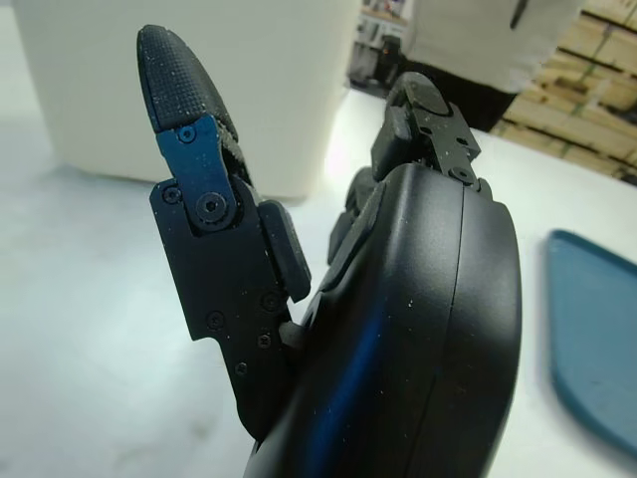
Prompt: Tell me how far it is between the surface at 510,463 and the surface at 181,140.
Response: 25.3 cm

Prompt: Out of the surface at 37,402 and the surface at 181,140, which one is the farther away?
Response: the surface at 37,402

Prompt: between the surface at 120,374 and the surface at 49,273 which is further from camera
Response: the surface at 49,273

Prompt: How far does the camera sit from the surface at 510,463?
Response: 18.4 cm

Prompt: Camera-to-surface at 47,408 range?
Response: 14.4 cm

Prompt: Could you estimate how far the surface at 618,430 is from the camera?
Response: 20.8 cm

